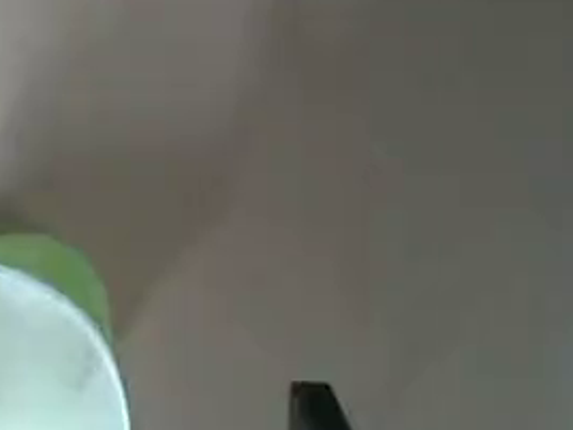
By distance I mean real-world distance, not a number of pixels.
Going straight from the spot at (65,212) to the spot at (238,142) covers 5.8 cm.
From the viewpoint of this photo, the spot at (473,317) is 27.9 cm away.
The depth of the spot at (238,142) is 25.8 cm.
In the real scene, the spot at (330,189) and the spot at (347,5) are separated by 5.7 cm, point to point.
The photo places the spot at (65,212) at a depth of 25.4 cm.
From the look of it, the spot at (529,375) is 28.5 cm from the camera.
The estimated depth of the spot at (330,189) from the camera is 26.5 cm.
